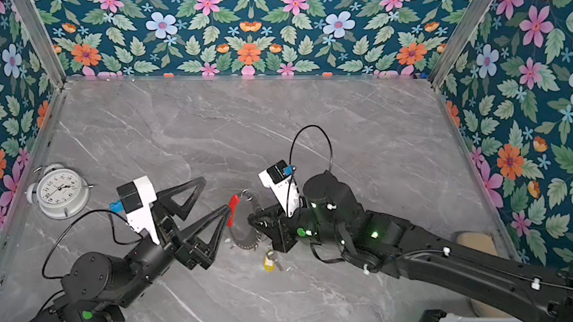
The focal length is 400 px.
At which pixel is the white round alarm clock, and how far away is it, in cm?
(60, 191), 94.5 cm
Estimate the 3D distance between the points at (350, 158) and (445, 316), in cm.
45.4
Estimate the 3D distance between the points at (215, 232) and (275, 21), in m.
0.72
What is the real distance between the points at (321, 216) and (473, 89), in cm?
76.2
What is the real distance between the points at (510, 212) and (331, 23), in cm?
65.3
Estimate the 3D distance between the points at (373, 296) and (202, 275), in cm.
36.4
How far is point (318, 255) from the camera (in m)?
0.69
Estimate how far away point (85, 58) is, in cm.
121.4
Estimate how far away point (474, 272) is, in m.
0.49
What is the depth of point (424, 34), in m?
1.15
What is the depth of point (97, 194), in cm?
98.2
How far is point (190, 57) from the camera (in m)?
1.21
